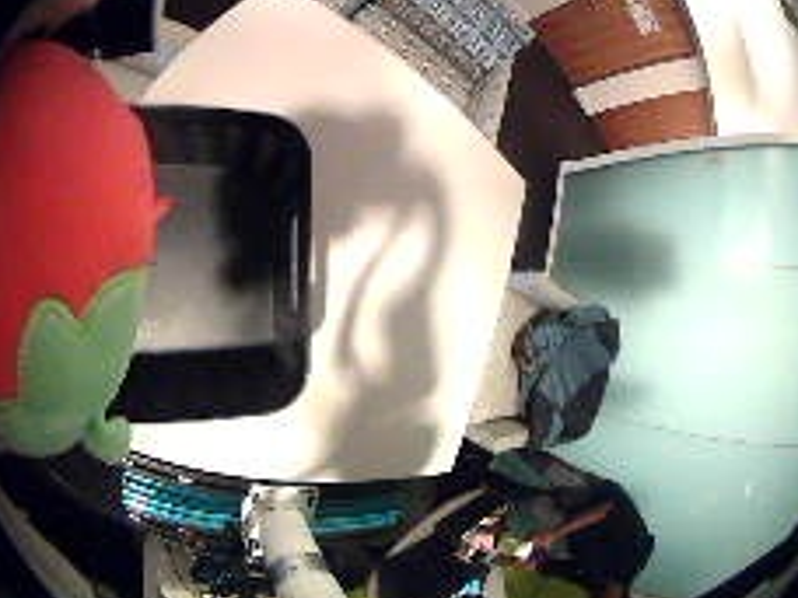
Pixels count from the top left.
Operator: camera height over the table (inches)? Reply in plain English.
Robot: The lens's height over the table is 15.1 inches.
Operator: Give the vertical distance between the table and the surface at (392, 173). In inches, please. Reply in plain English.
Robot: Relative to the table, the height of the surface at (392, 173) is 0.0 inches.
